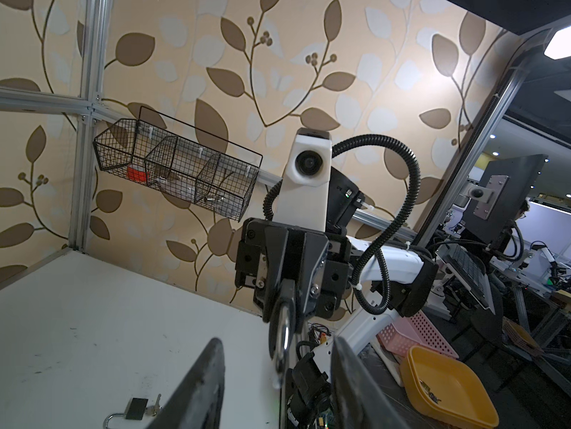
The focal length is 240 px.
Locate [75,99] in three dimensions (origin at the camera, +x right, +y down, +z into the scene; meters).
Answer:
(-0.531, -0.270, 0.585)

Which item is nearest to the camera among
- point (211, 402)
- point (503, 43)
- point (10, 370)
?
point (211, 402)

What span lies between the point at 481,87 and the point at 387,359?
805mm

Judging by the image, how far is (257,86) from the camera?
2.112 feet

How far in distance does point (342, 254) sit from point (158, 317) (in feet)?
2.016

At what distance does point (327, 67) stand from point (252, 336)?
0.729 metres

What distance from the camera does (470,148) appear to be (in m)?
0.656

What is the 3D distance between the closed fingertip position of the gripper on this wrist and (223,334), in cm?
65.4

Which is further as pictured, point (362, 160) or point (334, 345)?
point (362, 160)

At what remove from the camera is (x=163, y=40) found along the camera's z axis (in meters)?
0.615

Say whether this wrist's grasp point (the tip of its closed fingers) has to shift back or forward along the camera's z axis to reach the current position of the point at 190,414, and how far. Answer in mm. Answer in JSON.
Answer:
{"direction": "back", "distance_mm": 33}

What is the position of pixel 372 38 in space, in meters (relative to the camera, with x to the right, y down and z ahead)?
(0.218, -0.414, 0.608)

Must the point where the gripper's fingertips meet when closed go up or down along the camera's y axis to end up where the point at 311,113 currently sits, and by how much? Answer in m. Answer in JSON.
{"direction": "up", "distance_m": 0.311}

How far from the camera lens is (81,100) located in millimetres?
602

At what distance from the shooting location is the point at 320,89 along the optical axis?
0.644m

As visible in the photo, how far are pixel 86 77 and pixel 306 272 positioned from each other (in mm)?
798

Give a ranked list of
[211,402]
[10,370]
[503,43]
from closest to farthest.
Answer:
[211,402]
[10,370]
[503,43]

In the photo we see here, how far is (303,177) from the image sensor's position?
19.7 centimetres

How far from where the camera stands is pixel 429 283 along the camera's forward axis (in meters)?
0.467

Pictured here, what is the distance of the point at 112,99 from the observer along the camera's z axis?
0.658m

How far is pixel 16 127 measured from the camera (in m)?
0.501

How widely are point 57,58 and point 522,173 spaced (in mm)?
1111

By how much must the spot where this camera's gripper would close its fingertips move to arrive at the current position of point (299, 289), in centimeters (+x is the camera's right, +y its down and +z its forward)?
(1.2, -0.6, 5.9)

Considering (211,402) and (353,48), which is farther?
(353,48)

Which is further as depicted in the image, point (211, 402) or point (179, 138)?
point (179, 138)

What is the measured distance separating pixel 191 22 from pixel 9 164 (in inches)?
20.50

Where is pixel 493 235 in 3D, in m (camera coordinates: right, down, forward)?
(0.501, 0.046, 0.588)
